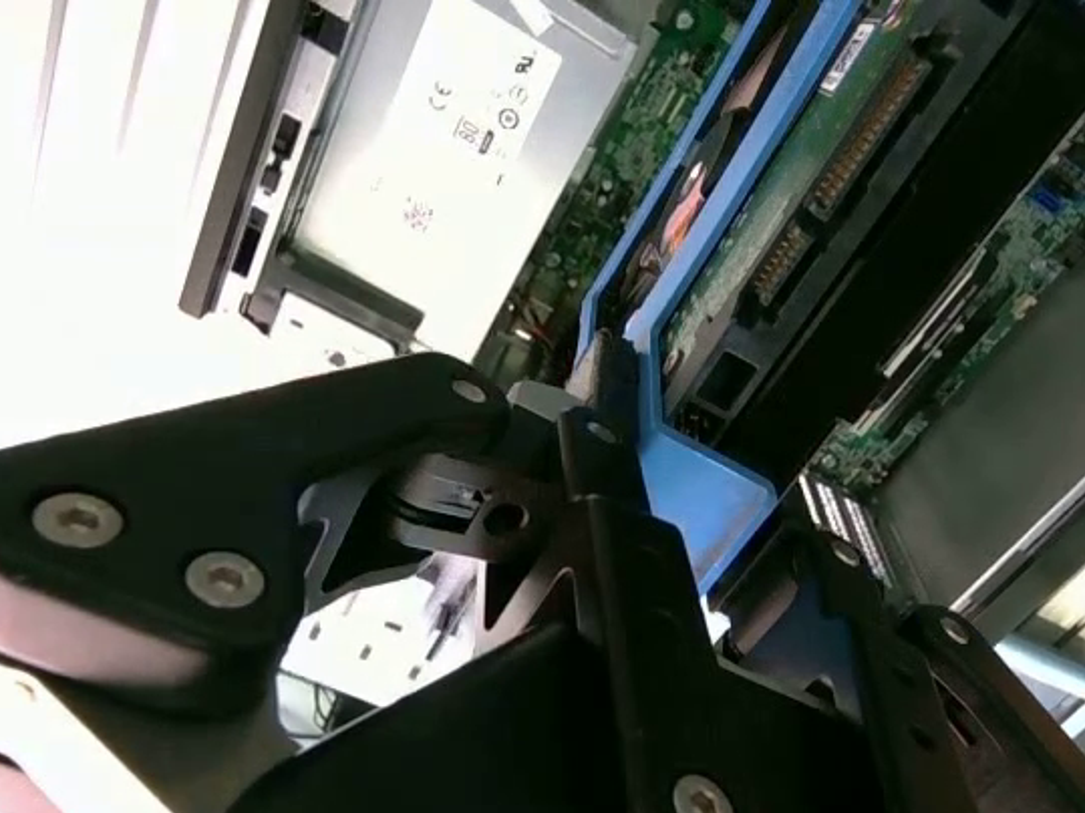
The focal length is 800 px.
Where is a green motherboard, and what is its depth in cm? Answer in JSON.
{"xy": [1061, 212], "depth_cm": 40.5}
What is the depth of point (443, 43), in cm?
25.1
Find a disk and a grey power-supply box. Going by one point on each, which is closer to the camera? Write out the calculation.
Disk: pixel (788, 224), depth ≈ 12.8 cm
Grey power-supply box: pixel (367, 182), depth ≈ 27.3 cm
Depths: 12.8 < 27.3
Closer to the camera: disk
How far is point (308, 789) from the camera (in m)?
0.060
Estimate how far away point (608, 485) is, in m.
0.109
